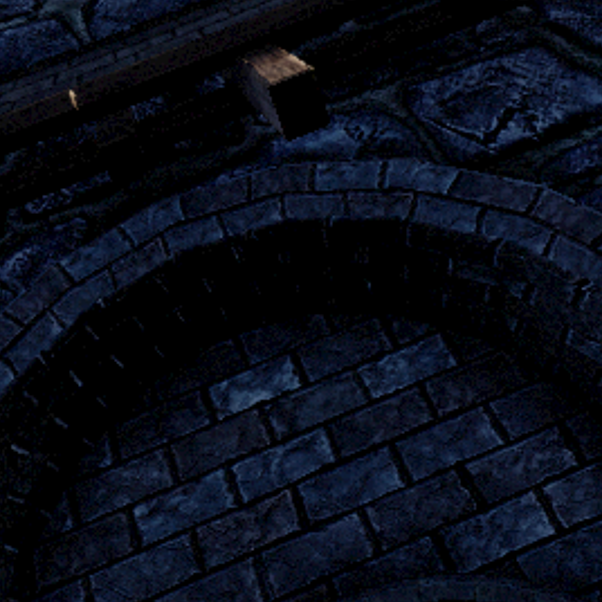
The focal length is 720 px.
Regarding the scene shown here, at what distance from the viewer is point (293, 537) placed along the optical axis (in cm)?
336

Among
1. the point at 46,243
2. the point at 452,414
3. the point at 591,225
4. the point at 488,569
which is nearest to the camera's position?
the point at 591,225

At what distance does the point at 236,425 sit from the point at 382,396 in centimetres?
69

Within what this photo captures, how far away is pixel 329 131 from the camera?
3172 mm

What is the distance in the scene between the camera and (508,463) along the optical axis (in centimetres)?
343

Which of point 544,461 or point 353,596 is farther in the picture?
point 544,461

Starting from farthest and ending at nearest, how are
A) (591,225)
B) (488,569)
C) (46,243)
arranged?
(488,569)
(46,243)
(591,225)

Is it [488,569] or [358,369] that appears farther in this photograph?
[358,369]

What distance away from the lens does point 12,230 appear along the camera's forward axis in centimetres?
312

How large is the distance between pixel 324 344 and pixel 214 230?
3.34ft

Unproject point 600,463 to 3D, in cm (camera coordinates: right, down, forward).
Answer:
(124, 64, 341)

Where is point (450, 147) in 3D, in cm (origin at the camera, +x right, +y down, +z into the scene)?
(63, -66, 308)

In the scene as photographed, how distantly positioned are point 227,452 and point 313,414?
1.41ft

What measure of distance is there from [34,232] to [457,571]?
223cm

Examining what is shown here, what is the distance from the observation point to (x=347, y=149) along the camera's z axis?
3.12 m

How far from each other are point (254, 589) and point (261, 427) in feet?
2.09

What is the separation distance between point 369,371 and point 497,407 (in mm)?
578

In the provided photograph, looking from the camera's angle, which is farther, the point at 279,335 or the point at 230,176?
the point at 279,335

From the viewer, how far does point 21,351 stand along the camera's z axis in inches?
110

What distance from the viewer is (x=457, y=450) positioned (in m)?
3.46

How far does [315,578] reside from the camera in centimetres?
329

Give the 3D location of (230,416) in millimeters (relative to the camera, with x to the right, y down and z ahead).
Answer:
(-349, 516, 3578)

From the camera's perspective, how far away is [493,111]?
313cm
